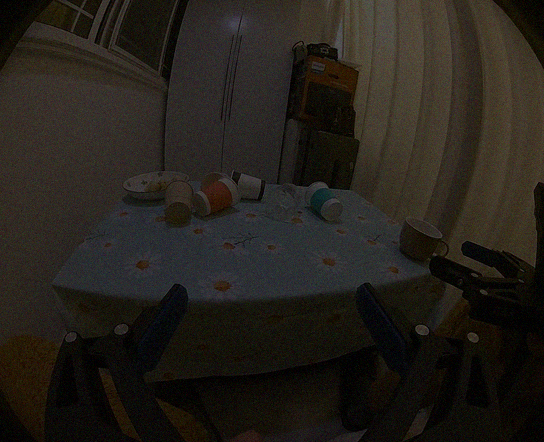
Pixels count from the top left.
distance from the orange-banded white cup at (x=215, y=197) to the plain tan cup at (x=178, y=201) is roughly nine centimetres
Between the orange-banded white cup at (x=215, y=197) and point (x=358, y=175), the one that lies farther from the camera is point (x=358, y=175).
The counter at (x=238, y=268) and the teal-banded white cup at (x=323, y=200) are twenty-eight centimetres apart.
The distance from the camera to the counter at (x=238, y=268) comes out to thirty centimetres.
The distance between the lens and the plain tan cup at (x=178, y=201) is thirty-seven centimetres.
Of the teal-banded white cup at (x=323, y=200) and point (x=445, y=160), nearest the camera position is the teal-banded white cup at (x=323, y=200).
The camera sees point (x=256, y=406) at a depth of forty-one centimetres.
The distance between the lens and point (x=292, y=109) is one hundred fifty-two centimetres.
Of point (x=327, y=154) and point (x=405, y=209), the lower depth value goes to point (x=405, y=209).
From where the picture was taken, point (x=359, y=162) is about one hundred thirty-six centimetres away.
